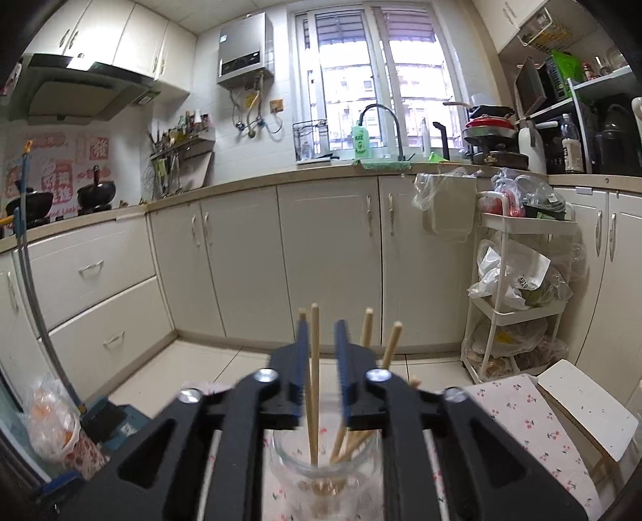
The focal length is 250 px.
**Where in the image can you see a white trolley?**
(525, 313)

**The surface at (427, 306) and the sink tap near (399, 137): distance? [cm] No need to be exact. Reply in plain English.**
~85 cm

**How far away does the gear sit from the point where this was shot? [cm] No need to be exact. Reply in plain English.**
I don't see a gear.

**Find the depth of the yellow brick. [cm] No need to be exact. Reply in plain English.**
This photo doesn't show any yellow brick.

